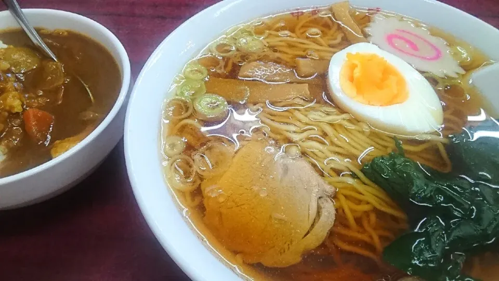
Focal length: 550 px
**Question:** How long is the halved boiled egg please?
A) 0.06 metres
B) 0.11 metres
C) 0.21 metres
**Answer:** A) 0.06 metres

**Question:** Could you estimate how far the sliced green onion near x=211, y=107 is from the camera?
A) 0.16 metres
B) 0.10 metres
C) 0.42 metres
D) 0.26 metres
**Answer:** D) 0.26 metres

**Question:** Longest visible extent of the pink swirl on fish cake?
A) 0.03 metres
B) 0.06 metres
C) 0.12 metres
D) 0.23 metres
**Answer:** A) 0.03 metres

**Question:** What is the longest measurement of the egg yolk? Round it.
**Answer:** 0.03 metres

